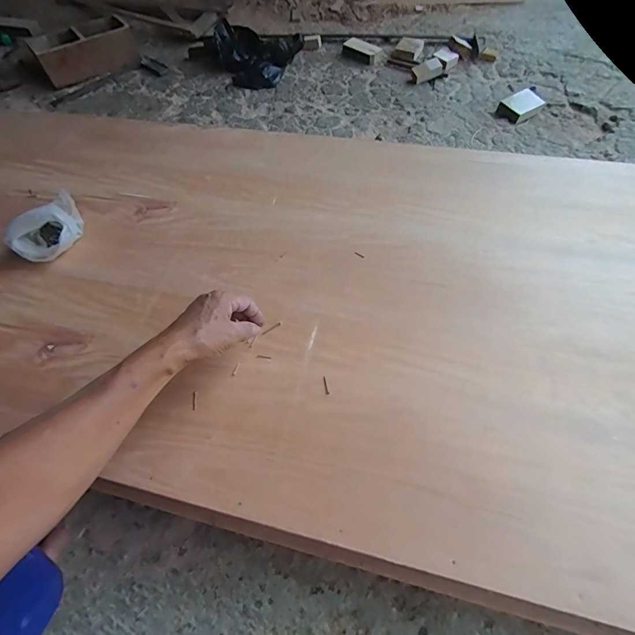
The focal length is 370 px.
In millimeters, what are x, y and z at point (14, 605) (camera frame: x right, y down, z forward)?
(-332, 315, 400)

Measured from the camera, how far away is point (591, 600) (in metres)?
0.355

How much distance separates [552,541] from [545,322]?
0.282m

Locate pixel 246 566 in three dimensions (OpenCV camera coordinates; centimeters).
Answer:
(-9.3, 32.6, 47.8)

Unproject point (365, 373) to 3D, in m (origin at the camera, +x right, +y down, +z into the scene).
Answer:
(0.067, 0.078, 0.508)

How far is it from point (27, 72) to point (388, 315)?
1509 mm

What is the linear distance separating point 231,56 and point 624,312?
4.123 feet

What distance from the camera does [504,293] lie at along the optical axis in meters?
0.560

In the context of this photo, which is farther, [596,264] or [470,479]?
[596,264]

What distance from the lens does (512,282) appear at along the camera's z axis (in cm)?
56.8

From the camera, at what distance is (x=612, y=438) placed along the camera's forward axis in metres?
0.441

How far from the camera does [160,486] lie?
0.445m

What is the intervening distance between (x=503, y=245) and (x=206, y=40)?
126.7 centimetres

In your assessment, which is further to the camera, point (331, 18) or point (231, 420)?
point (331, 18)

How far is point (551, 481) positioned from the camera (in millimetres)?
416

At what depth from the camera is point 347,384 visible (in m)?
0.501

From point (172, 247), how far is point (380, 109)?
0.748m

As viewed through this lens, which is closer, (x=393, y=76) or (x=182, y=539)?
(x=182, y=539)

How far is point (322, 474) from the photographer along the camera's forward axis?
442 millimetres

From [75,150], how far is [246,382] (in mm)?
707

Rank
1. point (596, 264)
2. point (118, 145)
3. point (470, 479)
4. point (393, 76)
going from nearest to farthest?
point (470, 479) → point (596, 264) → point (118, 145) → point (393, 76)

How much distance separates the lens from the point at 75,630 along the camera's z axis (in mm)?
451

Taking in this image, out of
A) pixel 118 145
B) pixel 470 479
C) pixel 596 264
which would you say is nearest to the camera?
pixel 470 479
